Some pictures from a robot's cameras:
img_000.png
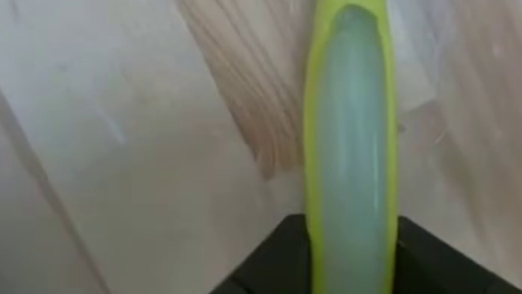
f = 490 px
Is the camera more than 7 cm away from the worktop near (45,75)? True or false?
true
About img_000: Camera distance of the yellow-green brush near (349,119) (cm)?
8.7
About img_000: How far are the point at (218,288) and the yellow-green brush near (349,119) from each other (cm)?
3.8
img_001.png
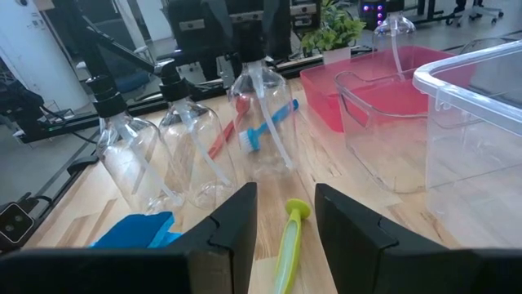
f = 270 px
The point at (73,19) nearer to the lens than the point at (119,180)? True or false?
false
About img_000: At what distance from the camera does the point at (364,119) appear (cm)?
8.7
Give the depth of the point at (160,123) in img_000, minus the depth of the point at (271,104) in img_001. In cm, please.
-20.2
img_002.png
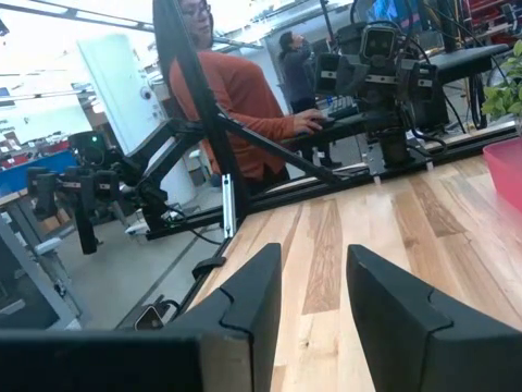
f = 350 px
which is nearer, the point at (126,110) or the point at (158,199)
point at (158,199)
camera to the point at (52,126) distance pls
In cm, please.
395.2
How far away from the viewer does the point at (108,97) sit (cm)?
345.7
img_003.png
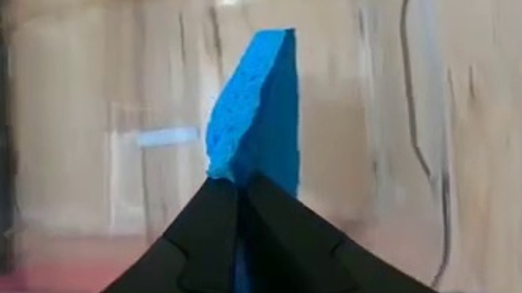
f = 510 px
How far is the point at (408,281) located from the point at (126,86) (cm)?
26.3
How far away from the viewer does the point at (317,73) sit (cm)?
28.7
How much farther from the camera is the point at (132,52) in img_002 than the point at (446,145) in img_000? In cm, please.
345.6
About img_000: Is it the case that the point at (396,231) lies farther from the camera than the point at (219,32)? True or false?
false
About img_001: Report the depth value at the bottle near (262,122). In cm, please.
32.6
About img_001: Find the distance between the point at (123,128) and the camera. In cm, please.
29.2
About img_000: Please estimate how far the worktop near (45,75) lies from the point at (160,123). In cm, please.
2.8
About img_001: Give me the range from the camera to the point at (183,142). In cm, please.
32.0
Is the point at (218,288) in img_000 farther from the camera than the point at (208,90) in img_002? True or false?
false
